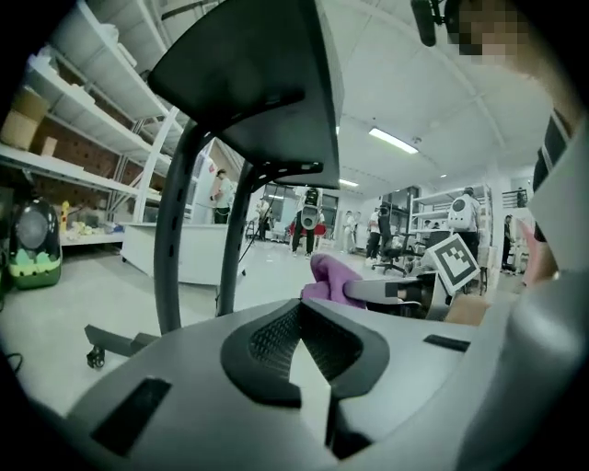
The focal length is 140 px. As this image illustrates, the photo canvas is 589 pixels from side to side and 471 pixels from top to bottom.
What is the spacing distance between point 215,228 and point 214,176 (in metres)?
2.322

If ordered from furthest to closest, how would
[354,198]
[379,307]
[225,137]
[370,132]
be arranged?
[354,198]
[370,132]
[225,137]
[379,307]

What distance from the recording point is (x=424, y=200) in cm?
284.8

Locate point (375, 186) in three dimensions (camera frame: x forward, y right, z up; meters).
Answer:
(5.001, 3.139, 1.858)

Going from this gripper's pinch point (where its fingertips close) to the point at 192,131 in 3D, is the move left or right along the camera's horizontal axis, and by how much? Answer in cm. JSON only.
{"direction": "left", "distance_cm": 20.9}

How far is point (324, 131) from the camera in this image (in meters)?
0.201

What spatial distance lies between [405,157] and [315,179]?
417.5cm

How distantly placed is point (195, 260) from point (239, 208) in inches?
24.27

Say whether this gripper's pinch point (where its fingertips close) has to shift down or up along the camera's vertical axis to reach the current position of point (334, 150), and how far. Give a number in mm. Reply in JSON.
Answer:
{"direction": "up", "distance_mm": 217}

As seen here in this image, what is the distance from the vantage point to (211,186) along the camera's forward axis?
93.90 inches

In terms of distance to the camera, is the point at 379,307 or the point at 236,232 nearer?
the point at 379,307

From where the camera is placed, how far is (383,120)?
2058mm

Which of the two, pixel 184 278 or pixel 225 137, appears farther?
pixel 184 278

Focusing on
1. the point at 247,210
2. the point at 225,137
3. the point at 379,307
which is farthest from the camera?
the point at 247,210

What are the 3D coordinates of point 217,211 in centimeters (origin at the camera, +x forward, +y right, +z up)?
(287.8, -181.4, 48.5)

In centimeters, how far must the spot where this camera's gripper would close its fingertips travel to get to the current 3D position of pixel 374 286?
11.7

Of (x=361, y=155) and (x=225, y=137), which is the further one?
(x=361, y=155)

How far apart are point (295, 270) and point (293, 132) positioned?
1.636 meters

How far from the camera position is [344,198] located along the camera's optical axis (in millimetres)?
5995

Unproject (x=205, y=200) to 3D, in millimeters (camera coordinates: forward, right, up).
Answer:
(2308, -1736, 612)

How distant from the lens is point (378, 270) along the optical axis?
241.0 cm

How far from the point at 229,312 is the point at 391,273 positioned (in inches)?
107.33

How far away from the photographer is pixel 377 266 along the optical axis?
240.3 centimetres

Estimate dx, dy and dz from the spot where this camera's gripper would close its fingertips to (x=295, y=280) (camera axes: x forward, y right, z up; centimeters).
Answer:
(123.0, -2.6, -42.3)

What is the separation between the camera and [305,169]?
352mm

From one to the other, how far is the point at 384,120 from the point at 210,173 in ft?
11.658

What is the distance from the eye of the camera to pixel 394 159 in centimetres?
315.1
